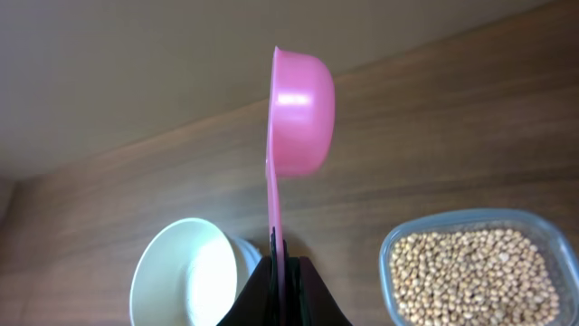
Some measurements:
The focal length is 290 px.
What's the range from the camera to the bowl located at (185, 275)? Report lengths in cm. 43.3
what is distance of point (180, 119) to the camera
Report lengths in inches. 24.6
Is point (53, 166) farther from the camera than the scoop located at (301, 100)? yep
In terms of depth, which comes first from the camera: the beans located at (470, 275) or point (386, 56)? beans located at (470, 275)
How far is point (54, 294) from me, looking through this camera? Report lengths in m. 0.609
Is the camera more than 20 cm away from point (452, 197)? yep
